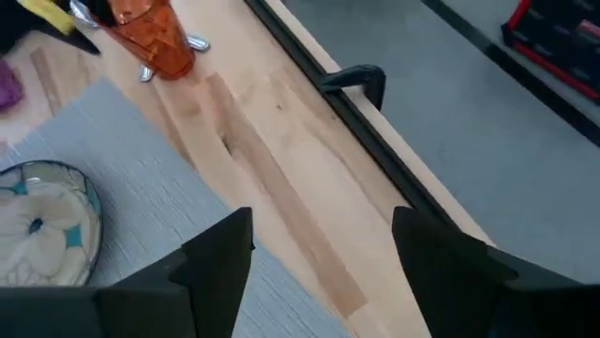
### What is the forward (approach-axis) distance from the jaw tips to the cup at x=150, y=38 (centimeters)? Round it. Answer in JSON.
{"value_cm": 31}

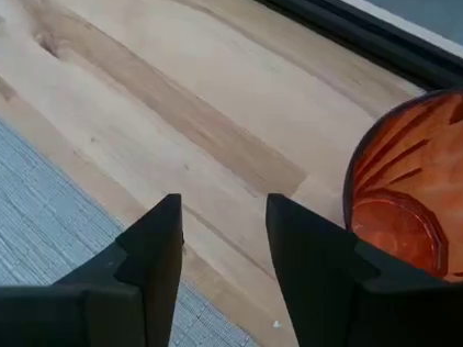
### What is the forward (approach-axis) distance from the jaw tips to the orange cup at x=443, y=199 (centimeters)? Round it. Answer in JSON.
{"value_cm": 8}

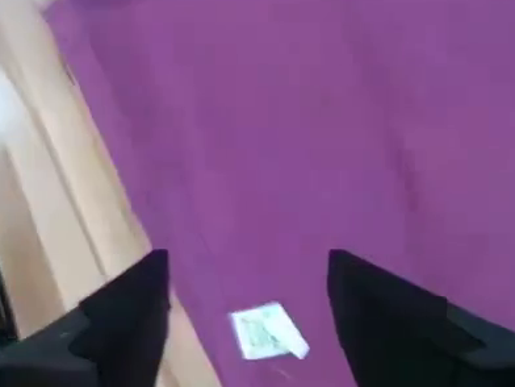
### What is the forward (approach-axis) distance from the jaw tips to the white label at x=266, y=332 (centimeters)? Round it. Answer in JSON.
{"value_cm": 10}

